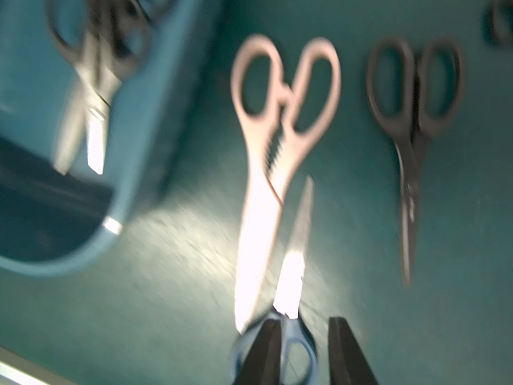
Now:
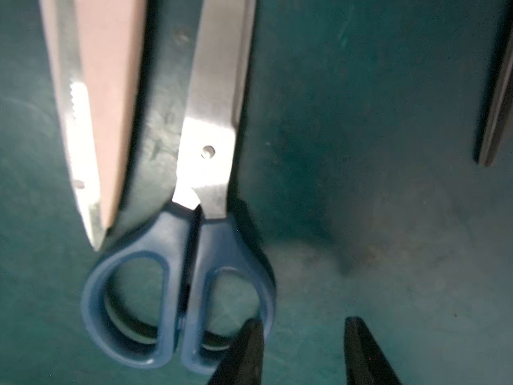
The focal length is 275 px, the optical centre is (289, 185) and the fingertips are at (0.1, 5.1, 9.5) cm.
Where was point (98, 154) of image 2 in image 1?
[250, 290]
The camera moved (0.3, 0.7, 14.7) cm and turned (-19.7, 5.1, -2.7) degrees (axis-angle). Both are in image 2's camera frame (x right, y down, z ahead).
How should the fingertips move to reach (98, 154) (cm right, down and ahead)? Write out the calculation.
Match in image 1: (250, 290)
Lens distortion: small
Without the rotation = (250, 290) rotated by (19.7, -5.1, 2.7) degrees = (225, 189)
Disparity in x = 225 - 98 = 127 px
Pixels from centre = 225 - 289 = -64 px
Depth = (focal length · move right - pixels from centre · move ahead) / disparity = (275 · 0.3 - (-64) · 14.7) / 127 = (82.5 - (-940.8)) / 127 = 1023.3 / 127 = 8.1 cm
Right of the camera = (x - centre x) · depth / focal length = (98 - 289) · 8.1 / 275 = -5.6 cm
Down from the camera = (y - centre y) · depth / focal length = (154 - 185) · 8.1 / 275 = -0.9 cm
From the fingertips = (right, down, depth) - fingertips = (-5.6, -0.9, 8.1) - (0.1, 5.1, 9.5) = (-5.7, -6.0, -1.4) cm
Between the fingers? no
